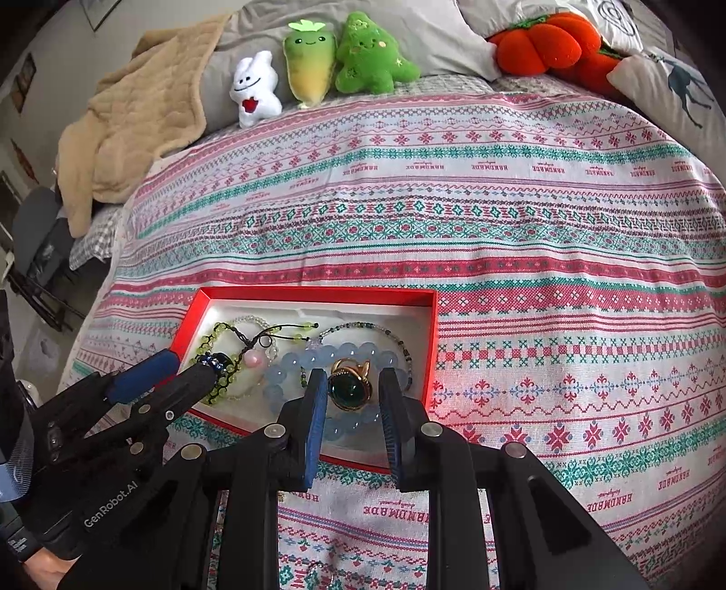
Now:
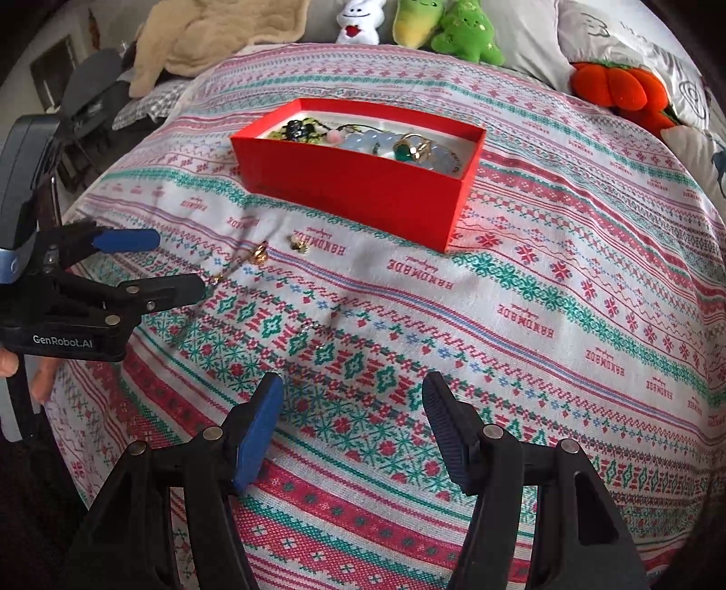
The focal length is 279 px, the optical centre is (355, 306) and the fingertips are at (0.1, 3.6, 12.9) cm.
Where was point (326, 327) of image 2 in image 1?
[329, 565]
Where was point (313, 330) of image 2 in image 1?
[319, 568]
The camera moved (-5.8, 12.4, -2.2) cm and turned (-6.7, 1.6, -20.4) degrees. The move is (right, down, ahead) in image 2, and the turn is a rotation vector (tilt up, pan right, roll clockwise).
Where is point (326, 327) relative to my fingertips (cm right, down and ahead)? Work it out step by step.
Same point in image 1: (329, 565)
Lens distortion: too large to triangulate
Depth ≈ 15.5 cm
Right of the camera = (x − centre x) × depth ÷ focal length = (326 − 355) × 15.5 ÷ 279 = -1.6 cm
Down from the camera = (y − centre y) × depth ÷ focal length = (327 − 306) × 15.5 ÷ 279 = 1.2 cm
Offset = (right, down, depth) − fingertips = (-1.6, 1.2, 15.5) − (0.1, 3.6, 12.9) = (-1.7, -2.4, 2.6) cm
Between the fingers? no
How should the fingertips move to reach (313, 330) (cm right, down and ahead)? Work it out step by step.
Same point in image 1: (319, 568)
Lens distortion: too large to triangulate
Depth ≈ 15.5 cm
Right of the camera = (x − centre x) × depth ÷ focal length = (313 − 355) × 15.5 ÷ 279 = -2.3 cm
Down from the camera = (y − centre y) × depth ÷ focal length = (330 − 306) × 15.5 ÷ 279 = 1.3 cm
Offset = (right, down, depth) − fingertips = (-2.3, 1.3, 15.5) − (0.1, 3.6, 12.9) = (-2.4, -2.3, 2.6) cm
Between the fingers? no
